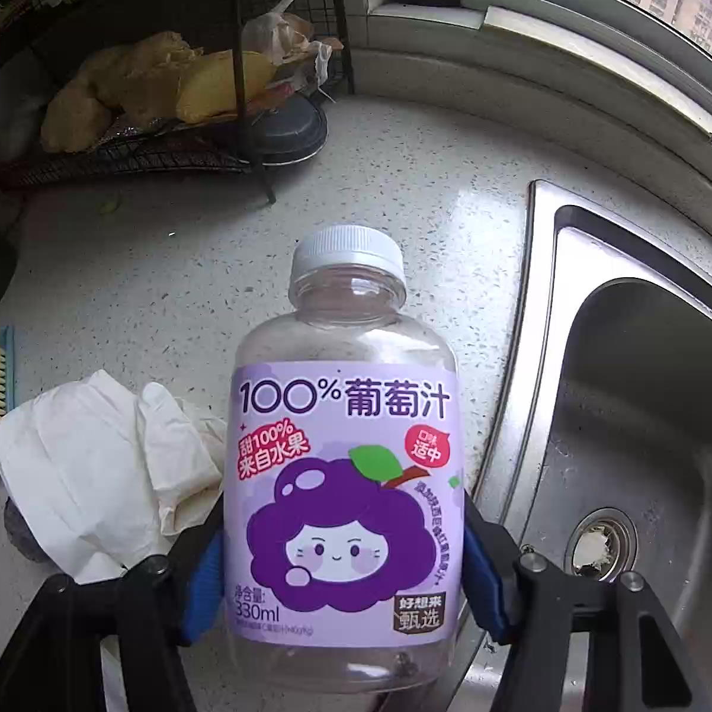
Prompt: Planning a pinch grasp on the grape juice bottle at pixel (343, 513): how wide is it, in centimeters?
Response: 6 centimeters.

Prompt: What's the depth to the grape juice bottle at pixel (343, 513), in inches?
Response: 3 inches.

